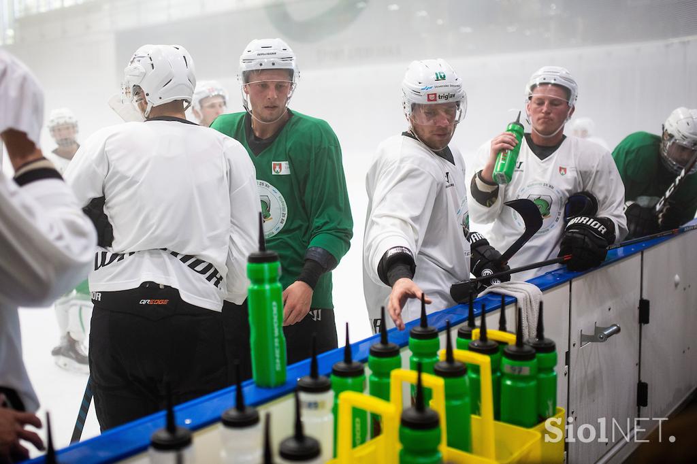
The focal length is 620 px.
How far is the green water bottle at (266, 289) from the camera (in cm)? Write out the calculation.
Opposite edges: (259, 212), (271, 388)
Physical span ≈ 26.6 cm
Span in the image = √((271 − 259)² + (388 − 212)²) = 176 px
Depth = focal length × physical span / span in the image = 620 × 26.6 / 176 = 93.7 cm
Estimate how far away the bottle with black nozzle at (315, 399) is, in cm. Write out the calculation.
Opposite edges: (312, 338), (331, 458)
Physical span ≈ 16.6 cm
Span in the image = √((331 − 312)² + (458 − 338)²) = 121 px
Depth = focal length × physical span / span in the image = 620 × 16.6 / 121 = 85.1 cm
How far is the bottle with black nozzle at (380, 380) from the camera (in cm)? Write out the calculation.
Opposite edges: (380, 308), (380, 428)
Physical span ≈ 18.7 cm
Span in the image = 428 − 308 = 120 px
Depth = focal length × physical span / span in the image = 620 × 18.7 / 120 = 96.6 cm
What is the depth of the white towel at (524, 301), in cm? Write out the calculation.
Opposite edges: (484, 290), (535, 336)
Physical span ≈ 17.2 cm
Span in the image = √((535 − 484)² + (336 − 290)²) = 69 px
Depth = focal length × physical span / span in the image = 620 × 17.2 / 69 = 154.6 cm
